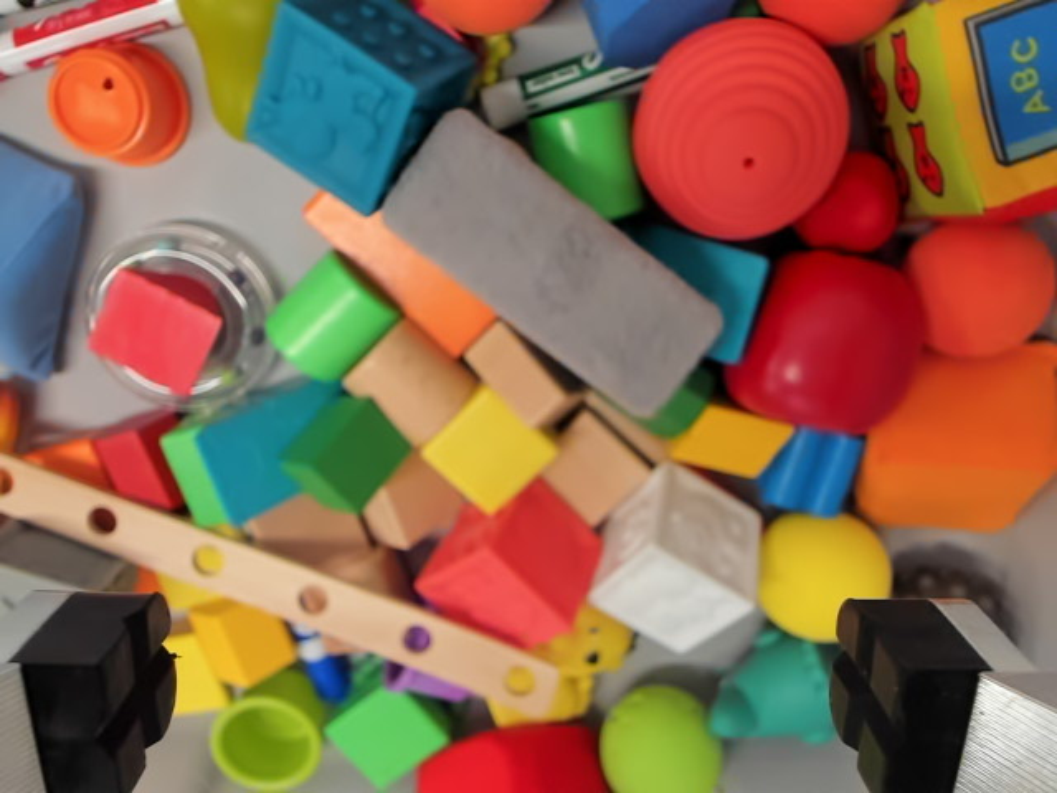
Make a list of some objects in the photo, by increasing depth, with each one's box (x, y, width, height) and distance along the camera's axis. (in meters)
1. red ribbed cup: [634, 18, 217, 222], 0.291 m
2. gray felt eraser: [383, 111, 339, 305], 0.302 m
3. red plastic apple: [727, 251, 198, 183], 0.324 m
4. red plastic apple: [794, 152, 108, 101], 0.330 m
5. teal textured block: [633, 226, 137, 137], 0.332 m
6. orange plastic cup: [48, 43, 142, 124], 0.332 m
7. red wooden cube: [89, 269, 134, 127], 0.352 m
8. white textured block: [590, 464, 171, 189], 0.354 m
9. teal textured block: [282, 398, 129, 116], 0.354 m
10. red wooden cube: [416, 481, 185, 167], 0.357 m
11. yellow wooden cube: [421, 387, 137, 127], 0.366 m
12. yellow wooden cube: [669, 405, 125, 72], 0.368 m
13. red wooden cube: [92, 411, 91, 99], 0.372 m
14. wooden strip with holes: [0, 454, 558, 261], 0.373 m
15. yellow ball: [760, 514, 132, 129], 0.382 m
16. yellow wooden cube: [188, 600, 109, 87], 0.399 m
17. teal textured block: [324, 658, 127, 132], 0.419 m
18. yellow wooden cube: [165, 633, 66, 82], 0.420 m
19. yellow wooden cube: [487, 676, 108, 51], 0.425 m

